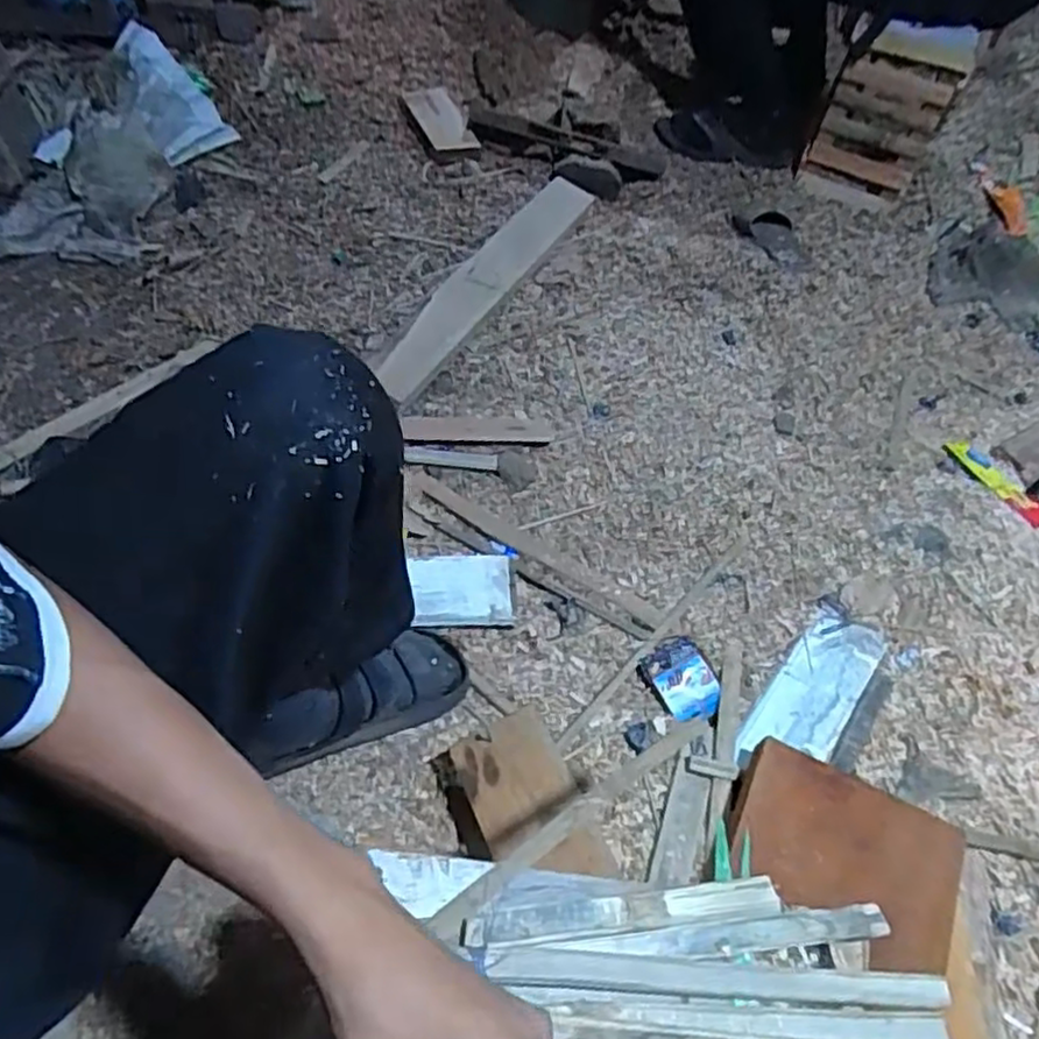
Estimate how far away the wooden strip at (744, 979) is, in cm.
44.8
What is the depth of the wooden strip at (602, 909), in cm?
45.9
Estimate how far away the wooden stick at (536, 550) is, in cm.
96.1
